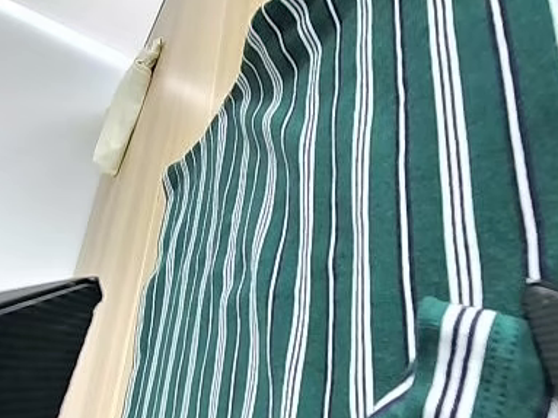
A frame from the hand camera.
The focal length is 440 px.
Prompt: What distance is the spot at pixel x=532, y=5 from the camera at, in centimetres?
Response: Approximately 12.4 centimetres.

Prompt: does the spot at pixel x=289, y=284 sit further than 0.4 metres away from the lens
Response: No.

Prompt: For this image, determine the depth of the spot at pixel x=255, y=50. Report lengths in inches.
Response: Approximately 11.5 inches.

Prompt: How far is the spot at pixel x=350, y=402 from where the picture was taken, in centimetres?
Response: Approximately 13.3 centimetres.

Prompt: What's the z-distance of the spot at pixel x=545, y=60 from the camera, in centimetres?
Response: Approximately 11.5 centimetres.

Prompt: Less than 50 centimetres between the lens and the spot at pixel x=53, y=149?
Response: No.

